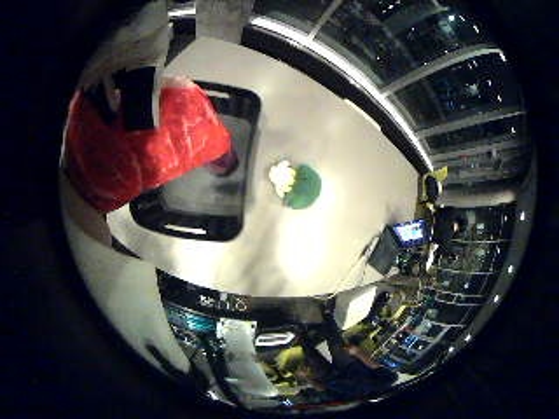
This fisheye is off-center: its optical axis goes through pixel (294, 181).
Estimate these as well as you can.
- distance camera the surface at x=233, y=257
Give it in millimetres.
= 351
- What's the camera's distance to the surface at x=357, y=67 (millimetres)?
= 1330
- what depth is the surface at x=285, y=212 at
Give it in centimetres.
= 43.7
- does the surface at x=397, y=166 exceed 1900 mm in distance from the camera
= no
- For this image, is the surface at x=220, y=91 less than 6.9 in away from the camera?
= no
